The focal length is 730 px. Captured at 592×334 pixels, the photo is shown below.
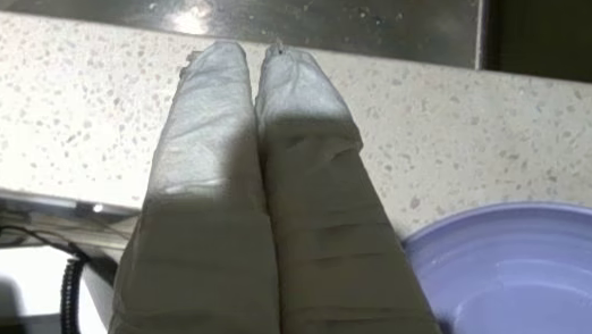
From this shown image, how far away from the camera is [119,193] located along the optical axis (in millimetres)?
381

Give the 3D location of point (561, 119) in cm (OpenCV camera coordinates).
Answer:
(13.8, -2.6, 41.3)

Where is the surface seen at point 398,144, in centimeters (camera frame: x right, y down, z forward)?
(5.2, -1.2, 40.1)

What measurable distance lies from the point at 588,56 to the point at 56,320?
2.360 feet

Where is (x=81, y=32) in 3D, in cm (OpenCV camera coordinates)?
(-12.0, -7.5, 39.4)

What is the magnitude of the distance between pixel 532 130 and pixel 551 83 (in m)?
0.029

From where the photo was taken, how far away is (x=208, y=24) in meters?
0.641

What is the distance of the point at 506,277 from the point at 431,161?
6.7cm

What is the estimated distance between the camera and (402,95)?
16.00 inches

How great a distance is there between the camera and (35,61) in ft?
1.272

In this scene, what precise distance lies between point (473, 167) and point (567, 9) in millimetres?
184

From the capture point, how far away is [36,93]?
38.5 centimetres

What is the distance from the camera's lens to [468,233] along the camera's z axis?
0.377 m

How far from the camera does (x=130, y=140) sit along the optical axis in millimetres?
386

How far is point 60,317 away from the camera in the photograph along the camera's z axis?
936 mm

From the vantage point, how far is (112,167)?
1.257 ft
